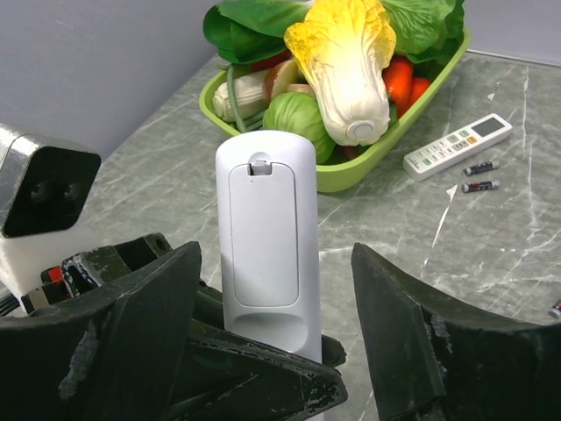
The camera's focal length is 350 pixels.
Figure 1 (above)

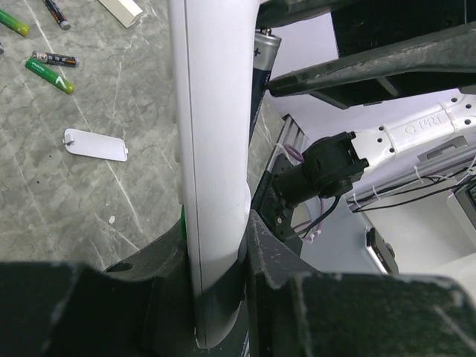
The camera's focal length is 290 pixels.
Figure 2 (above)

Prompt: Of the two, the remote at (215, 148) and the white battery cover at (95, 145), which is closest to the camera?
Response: remote

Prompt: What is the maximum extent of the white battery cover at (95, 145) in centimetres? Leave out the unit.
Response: 6.3

